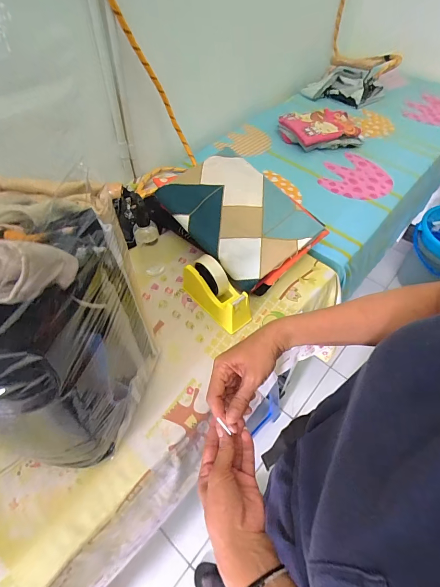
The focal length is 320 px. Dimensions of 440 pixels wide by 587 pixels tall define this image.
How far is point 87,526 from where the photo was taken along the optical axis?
459 millimetres

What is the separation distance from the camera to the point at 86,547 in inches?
18.15

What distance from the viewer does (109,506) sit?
0.474 metres

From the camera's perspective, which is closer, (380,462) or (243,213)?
(380,462)

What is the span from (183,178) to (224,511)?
2.141ft

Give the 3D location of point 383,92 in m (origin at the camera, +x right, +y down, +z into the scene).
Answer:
(0.648, -0.798, 1.276)

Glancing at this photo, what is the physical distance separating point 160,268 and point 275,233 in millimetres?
277

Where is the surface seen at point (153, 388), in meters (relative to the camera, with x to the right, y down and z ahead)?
(-0.117, 0.169, 0.570)

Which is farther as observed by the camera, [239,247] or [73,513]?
[239,247]

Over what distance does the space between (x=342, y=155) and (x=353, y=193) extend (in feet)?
0.632

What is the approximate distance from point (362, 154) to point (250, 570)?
3.782 feet

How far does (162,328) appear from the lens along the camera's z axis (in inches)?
25.44

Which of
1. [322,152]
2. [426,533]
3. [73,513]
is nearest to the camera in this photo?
[426,533]

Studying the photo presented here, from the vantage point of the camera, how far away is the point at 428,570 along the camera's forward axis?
15.2 centimetres

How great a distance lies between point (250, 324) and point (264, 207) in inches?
9.75

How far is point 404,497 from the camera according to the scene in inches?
6.95

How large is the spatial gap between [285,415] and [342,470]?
1.164m

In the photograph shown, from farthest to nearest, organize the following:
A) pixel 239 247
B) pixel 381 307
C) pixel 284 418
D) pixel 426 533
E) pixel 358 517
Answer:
pixel 284 418 → pixel 239 247 → pixel 381 307 → pixel 358 517 → pixel 426 533

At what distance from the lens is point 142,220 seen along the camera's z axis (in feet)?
2.065

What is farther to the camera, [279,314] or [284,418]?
[284,418]

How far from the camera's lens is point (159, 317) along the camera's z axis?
0.670 m

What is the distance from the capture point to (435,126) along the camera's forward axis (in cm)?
122.2

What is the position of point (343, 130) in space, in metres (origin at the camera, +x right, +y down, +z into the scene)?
(0.414, -0.547, 1.080)
